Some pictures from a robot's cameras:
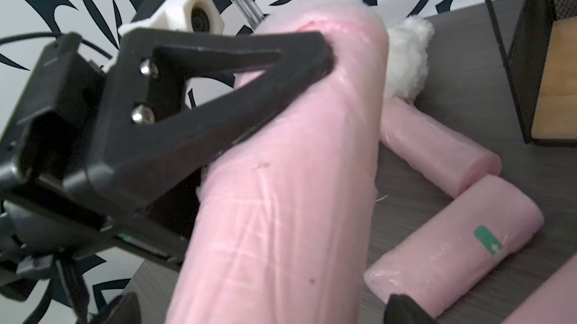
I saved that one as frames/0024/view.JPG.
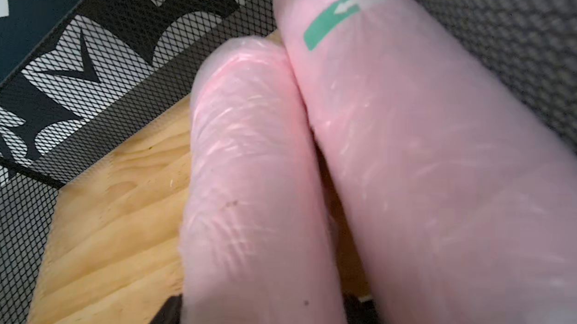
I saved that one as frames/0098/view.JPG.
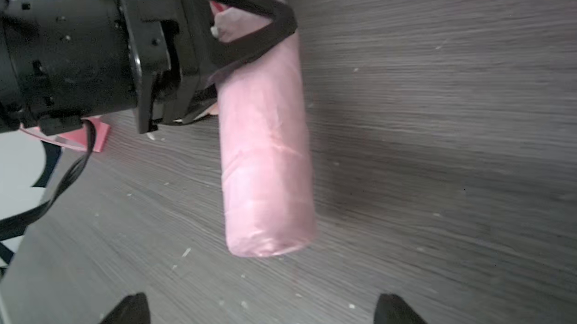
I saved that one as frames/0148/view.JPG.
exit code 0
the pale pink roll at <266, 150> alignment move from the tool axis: Left 0.1 inches, up 0.3 inches.
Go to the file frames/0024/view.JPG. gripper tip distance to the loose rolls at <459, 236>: 8.1 inches.
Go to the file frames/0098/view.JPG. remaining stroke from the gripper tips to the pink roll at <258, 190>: 0.3 inches.
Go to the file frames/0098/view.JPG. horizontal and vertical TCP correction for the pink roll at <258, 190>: Left 0.1 inches, up 1.5 inches.
